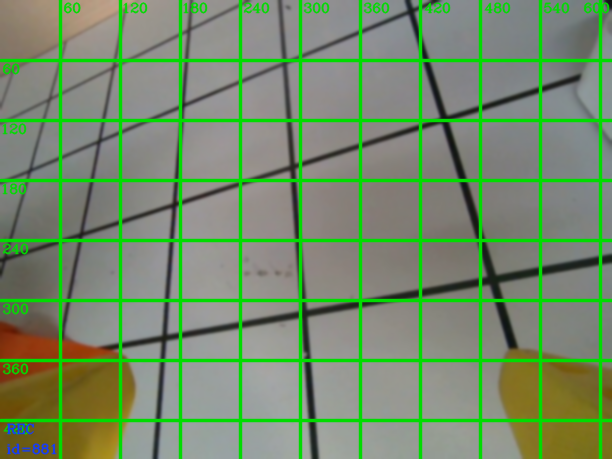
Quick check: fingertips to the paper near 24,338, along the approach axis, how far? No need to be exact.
around 15 cm

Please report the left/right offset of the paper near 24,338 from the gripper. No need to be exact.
22 cm to the left

